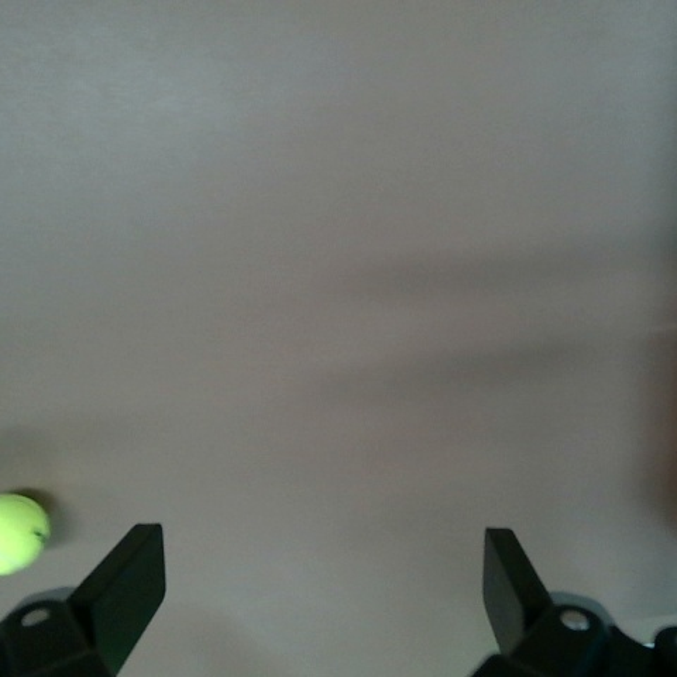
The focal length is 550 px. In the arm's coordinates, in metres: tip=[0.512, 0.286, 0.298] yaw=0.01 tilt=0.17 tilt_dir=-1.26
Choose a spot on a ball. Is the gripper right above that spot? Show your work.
Ball: at (3, 535)
Where the gripper would land: (329, 313)
Error right in the image ≈ -0.265 m
Error up in the image ≈ -0.164 m
Image right, in the arm's axes = (cos(yaw), sin(yaw)) = (cos(0.01), sin(0.01)) = (1.000, 0.010)
Image up, in the arm's axes = (-sin(yaw), cos(yaw)) = (-0.010, 1.000)
Move = error right * image right + error up * image up = -0.265 * (1.000, 0.010) + (-0.164) * (-0.010, 1.000) = (-0.263, -0.167) m
New position = tip + move = (0.512, 0.286) + (-0.263, -0.167) = (0.249, 0.119) m
Length of the move = sqrt((-0.263)^2 + (-0.167)^2) = 0.312 m
Lined up (within 0.02 m)? 0.312 >= 0.02, so no
